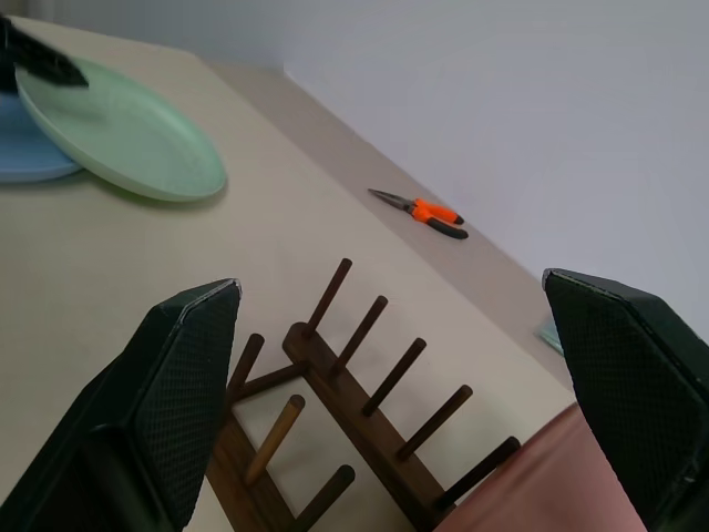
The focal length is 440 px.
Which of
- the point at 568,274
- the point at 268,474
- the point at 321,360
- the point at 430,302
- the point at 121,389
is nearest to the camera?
the point at 121,389

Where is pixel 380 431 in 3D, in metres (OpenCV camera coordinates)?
(0.021, 0.113, 0.296)

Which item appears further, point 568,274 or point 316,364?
point 316,364

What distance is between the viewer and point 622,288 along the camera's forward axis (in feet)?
0.262

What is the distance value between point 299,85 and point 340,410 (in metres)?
0.686

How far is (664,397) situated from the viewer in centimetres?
6.4

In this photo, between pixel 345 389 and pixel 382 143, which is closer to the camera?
pixel 345 389

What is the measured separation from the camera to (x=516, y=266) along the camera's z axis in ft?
2.132

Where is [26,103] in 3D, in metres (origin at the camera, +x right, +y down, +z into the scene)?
(-0.260, -0.131, 0.348)

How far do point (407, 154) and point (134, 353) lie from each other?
0.697 m

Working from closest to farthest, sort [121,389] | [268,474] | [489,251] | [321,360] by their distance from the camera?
[121,389], [268,474], [321,360], [489,251]

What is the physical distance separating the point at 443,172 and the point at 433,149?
0.041 meters

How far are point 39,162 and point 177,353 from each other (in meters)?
0.362

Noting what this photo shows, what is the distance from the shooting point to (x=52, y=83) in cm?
38.5

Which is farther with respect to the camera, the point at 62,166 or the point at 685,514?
the point at 62,166

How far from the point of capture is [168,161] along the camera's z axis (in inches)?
17.92

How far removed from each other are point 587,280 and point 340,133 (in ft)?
2.425

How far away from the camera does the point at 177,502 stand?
67 millimetres

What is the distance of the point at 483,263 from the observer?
0.616 m

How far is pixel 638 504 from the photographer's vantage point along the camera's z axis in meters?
0.070

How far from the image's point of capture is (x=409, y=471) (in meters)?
0.283

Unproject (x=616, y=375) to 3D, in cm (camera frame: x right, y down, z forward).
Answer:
(4.6, 1.9, 7.5)

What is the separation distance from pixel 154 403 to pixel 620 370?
0.245 ft
